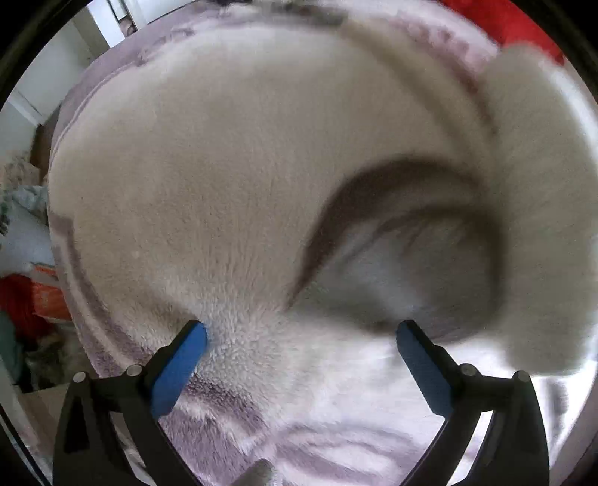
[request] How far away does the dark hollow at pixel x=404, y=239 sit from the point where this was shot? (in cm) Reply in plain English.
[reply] The estimated depth of the dark hollow at pixel x=404, y=239 from the camera is 12.9 cm.
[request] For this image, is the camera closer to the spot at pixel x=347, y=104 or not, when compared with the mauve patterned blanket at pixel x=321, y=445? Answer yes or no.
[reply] No
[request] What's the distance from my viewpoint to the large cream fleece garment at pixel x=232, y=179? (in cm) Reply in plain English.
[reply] The large cream fleece garment at pixel x=232, y=179 lies at roughly 13.4 cm from the camera.
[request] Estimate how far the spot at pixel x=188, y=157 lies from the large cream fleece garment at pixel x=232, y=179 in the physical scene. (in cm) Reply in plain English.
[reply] A straight line from the large cream fleece garment at pixel x=232, y=179 to the spot at pixel x=188, y=157 would be 3.9 cm long.
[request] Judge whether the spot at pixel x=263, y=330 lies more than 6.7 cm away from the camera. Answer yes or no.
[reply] Yes
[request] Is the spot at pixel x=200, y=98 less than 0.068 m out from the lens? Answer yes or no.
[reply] No
